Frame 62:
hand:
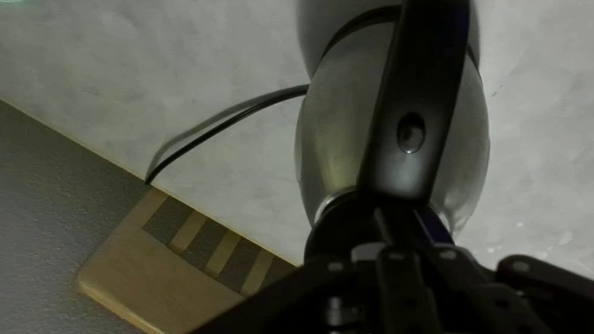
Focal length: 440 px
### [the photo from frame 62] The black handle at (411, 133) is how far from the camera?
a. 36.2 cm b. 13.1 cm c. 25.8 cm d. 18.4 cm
d. 18.4 cm

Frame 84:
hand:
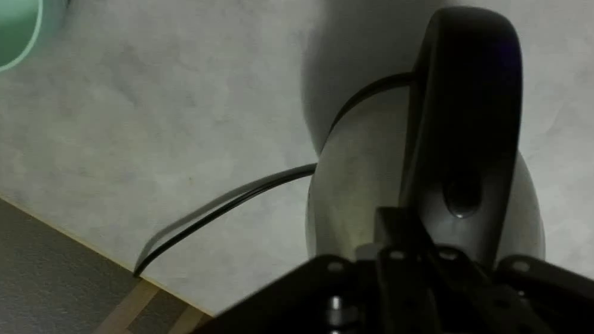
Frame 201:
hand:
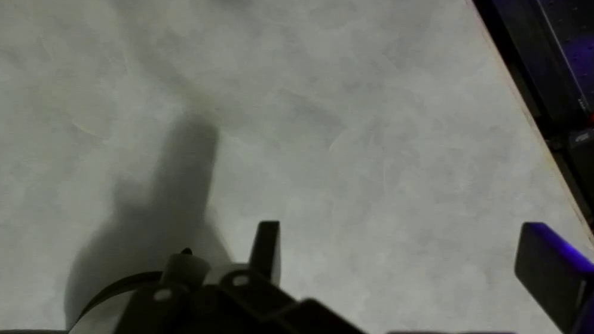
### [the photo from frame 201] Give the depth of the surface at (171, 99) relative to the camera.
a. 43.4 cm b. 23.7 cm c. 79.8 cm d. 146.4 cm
a. 43.4 cm

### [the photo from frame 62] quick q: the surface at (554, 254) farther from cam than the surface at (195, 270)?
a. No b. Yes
a. No

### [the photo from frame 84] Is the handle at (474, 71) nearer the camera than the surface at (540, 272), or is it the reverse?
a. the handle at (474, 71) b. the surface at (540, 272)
b. the surface at (540, 272)

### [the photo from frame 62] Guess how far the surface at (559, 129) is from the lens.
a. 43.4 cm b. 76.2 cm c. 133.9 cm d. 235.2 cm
a. 43.4 cm

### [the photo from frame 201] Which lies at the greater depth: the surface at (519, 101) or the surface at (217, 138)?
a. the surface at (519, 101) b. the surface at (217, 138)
a. the surface at (519, 101)

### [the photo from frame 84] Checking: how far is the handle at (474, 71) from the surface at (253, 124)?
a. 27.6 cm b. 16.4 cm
a. 27.6 cm

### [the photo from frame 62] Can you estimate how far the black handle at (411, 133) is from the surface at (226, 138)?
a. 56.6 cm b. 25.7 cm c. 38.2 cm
c. 38.2 cm

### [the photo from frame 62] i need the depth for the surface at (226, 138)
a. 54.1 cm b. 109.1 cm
a. 54.1 cm

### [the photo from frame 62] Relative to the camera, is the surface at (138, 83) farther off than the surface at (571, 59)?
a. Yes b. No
a. Yes

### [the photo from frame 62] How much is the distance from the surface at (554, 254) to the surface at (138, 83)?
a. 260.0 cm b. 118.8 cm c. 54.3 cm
c. 54.3 cm

